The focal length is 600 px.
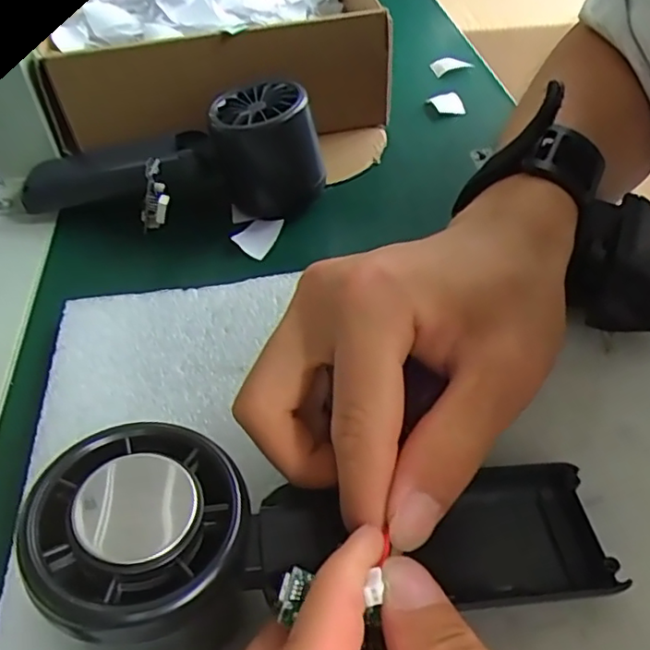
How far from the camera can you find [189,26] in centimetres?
36.1

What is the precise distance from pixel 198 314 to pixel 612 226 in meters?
0.181

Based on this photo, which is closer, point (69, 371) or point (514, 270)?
point (514, 270)

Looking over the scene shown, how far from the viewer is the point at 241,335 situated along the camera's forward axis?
0.855 feet

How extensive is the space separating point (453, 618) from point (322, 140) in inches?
12.10

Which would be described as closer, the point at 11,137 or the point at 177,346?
the point at 177,346

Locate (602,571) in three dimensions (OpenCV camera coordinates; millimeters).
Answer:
(82, 73, 177)

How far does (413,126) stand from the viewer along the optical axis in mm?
395

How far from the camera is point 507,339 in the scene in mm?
164

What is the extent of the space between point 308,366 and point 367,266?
34 millimetres

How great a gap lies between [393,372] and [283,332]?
3.8 centimetres

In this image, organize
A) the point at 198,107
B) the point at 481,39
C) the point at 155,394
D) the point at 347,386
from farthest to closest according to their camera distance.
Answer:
the point at 481,39 > the point at 198,107 > the point at 155,394 > the point at 347,386

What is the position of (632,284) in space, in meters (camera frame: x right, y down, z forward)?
(0.119, -0.016, 0.232)

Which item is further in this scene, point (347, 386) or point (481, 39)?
point (481, 39)

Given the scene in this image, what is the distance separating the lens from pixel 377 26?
353 mm

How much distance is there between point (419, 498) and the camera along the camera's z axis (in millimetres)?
156

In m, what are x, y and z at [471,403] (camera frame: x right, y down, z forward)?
(0.039, 0.021, 0.160)

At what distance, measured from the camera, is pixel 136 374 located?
0.815ft

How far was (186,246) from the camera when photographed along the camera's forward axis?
31.9 centimetres

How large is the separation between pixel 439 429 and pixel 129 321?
6.43 inches

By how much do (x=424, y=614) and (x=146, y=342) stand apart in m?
0.171

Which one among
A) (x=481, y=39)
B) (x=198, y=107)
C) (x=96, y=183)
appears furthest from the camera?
(x=481, y=39)

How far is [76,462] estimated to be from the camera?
158 millimetres
